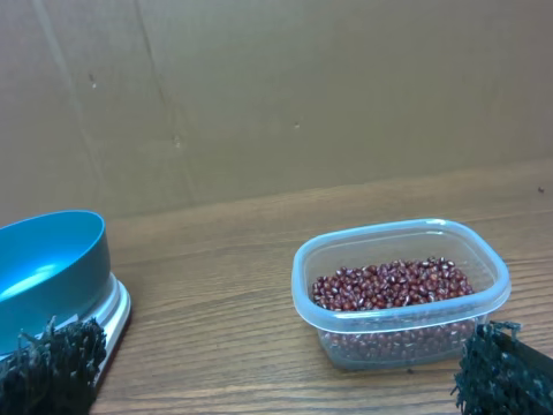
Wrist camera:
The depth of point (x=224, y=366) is three hundred twenty-seven millimetres.
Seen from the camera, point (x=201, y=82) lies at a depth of five hundred sixty-three millimetres.
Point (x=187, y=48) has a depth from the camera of five hundred forty-three millimetres.
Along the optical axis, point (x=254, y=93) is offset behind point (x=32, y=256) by one hundred forty-five millimetres.
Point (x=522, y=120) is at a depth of five hundred eighty millimetres.
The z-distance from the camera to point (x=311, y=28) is five hundred twenty-seven millimetres.
